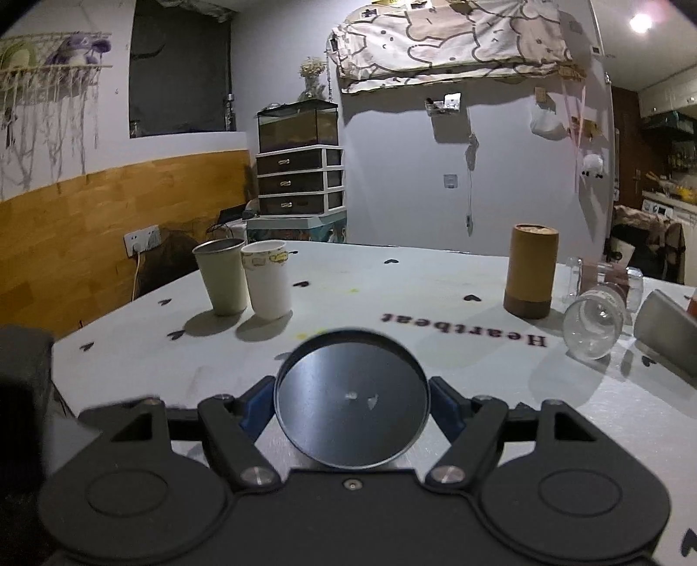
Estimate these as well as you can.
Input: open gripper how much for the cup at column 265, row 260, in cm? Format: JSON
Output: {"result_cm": 5.6}
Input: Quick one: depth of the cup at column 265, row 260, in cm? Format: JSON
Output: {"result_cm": 40.0}
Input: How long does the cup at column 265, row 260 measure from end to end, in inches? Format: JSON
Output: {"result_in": 4.4}
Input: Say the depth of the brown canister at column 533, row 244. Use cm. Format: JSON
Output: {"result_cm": 36.8}
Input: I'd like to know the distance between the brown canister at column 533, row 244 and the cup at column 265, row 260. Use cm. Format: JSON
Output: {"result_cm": 34.5}
